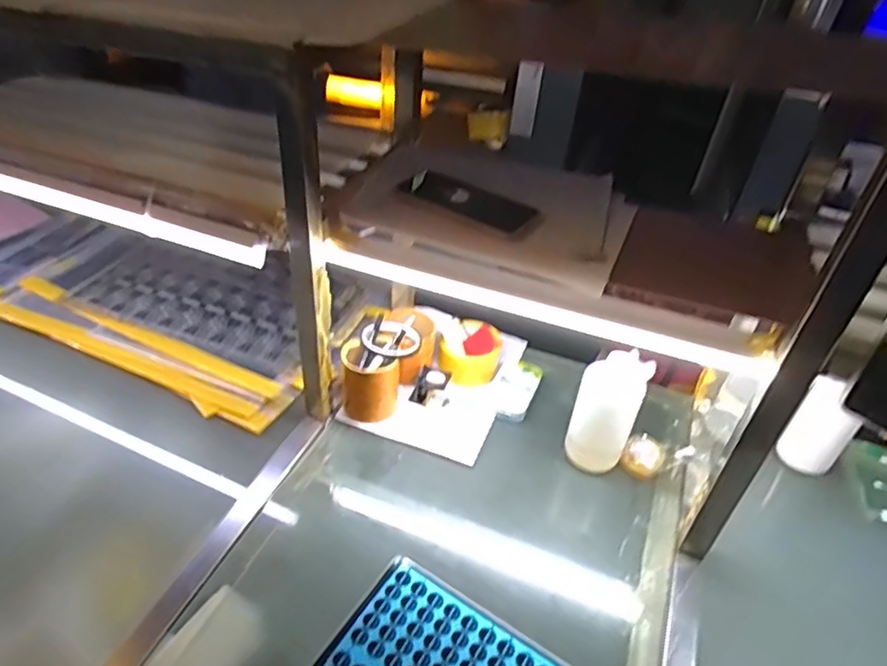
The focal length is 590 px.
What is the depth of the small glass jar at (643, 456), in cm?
78.7
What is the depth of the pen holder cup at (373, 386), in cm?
85.2
